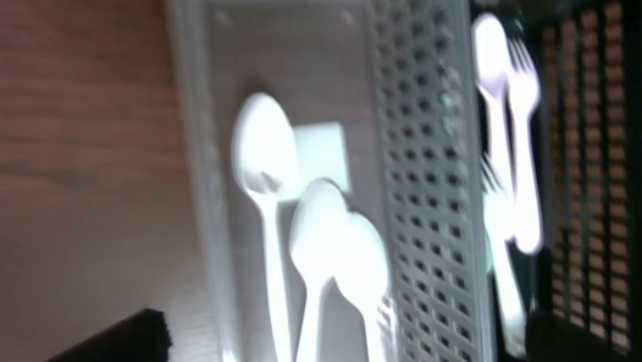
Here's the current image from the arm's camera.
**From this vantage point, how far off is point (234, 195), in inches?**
Roughly 10 in from the viewpoint.

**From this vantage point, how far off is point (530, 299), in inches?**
Roughly 12 in from the viewpoint.

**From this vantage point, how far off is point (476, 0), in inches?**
Roughly 11 in from the viewpoint.

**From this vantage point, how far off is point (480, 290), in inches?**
Roughly 7 in from the viewpoint.

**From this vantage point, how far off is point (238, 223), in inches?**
Roughly 10 in from the viewpoint.

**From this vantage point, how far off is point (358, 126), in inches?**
Roughly 10 in from the viewpoint.

